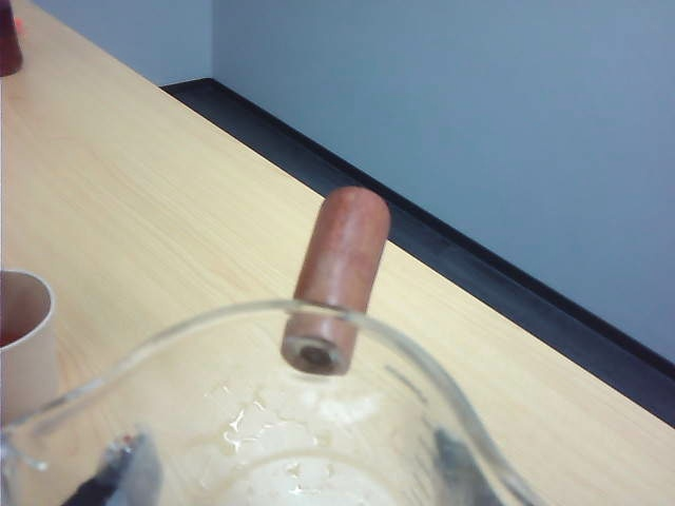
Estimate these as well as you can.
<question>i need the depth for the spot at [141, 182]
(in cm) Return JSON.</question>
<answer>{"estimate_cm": 58}</answer>
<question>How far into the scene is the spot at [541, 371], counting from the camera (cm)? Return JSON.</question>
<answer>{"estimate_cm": 48}</answer>
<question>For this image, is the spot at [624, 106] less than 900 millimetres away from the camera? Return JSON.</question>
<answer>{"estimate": false}</answer>
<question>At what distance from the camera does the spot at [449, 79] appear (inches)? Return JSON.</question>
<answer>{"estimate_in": 61}</answer>
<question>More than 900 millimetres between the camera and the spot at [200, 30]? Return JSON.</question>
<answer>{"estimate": true}</answer>
